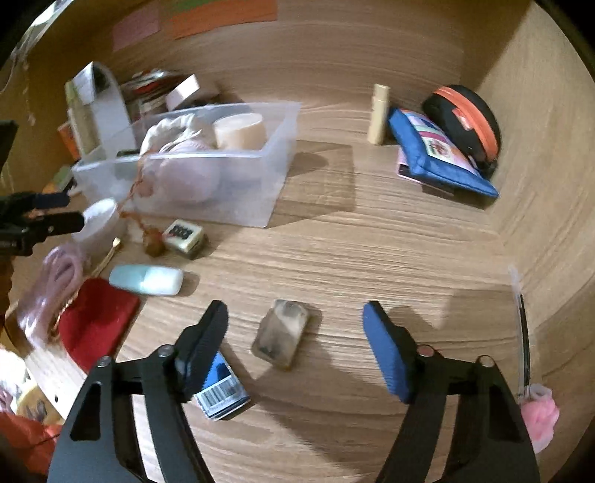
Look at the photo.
Point to the small blue barcoded box, then give the depth in mm.

221,390, 101 mm

